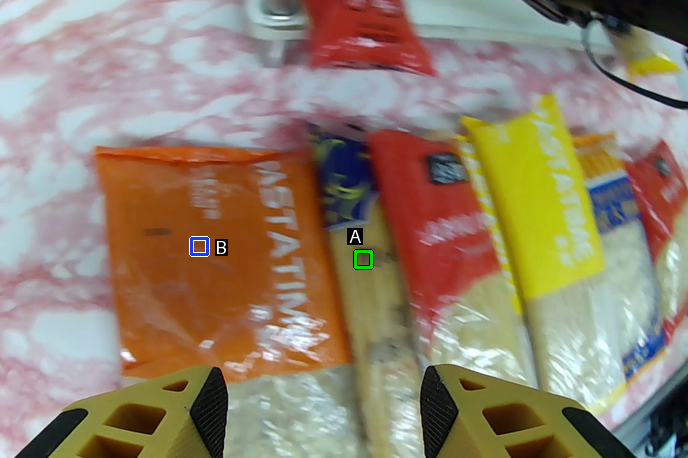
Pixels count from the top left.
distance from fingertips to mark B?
Measured at the fingertips, my distance to mark B is 147 mm.
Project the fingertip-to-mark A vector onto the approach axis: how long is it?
Along where the gripper points, the separation between its tips and mark A is 131 mm.
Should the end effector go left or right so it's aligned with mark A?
Compared with the jaws, mark A is off to the right.
